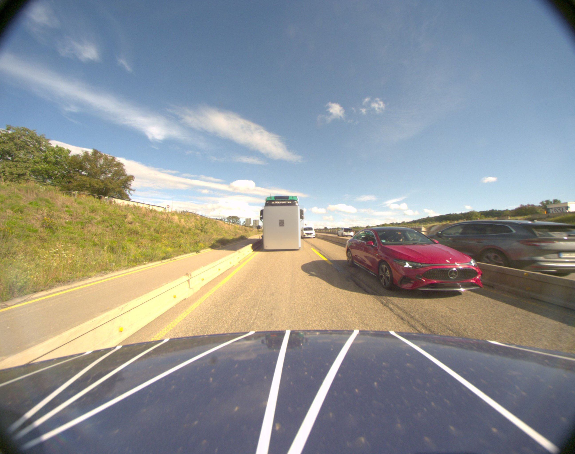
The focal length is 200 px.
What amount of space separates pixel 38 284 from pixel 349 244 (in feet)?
30.3

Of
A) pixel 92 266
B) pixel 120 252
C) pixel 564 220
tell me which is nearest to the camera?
pixel 92 266

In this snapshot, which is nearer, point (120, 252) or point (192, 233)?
point (120, 252)

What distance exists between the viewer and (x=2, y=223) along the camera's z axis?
8.78m

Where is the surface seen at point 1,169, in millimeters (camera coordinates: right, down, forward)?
(-49817, -10450, 35021)

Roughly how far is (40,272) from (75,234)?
6.75 m

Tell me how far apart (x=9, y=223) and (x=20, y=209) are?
231cm

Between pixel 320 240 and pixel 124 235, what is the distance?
17.7 meters

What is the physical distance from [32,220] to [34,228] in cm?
86

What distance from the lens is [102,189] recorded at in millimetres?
41233

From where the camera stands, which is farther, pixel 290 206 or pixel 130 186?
pixel 130 186

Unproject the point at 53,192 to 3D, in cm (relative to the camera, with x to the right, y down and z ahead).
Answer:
(-1560, -246, 1337)

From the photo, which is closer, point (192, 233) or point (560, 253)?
point (560, 253)

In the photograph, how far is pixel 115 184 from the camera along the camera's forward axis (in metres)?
39.3

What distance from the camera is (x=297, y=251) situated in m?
14.0

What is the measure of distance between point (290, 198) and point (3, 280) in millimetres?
11944

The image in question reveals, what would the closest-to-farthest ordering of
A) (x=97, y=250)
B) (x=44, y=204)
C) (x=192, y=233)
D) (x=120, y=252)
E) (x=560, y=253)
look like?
1. (x=560, y=253)
2. (x=120, y=252)
3. (x=97, y=250)
4. (x=44, y=204)
5. (x=192, y=233)

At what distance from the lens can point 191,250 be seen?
46.3 ft

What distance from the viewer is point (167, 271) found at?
27.3ft

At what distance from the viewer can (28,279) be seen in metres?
5.17

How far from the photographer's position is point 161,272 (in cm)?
819

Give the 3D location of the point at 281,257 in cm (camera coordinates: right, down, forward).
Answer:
(-41, 159, 1145)

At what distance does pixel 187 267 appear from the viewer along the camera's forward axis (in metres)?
9.06
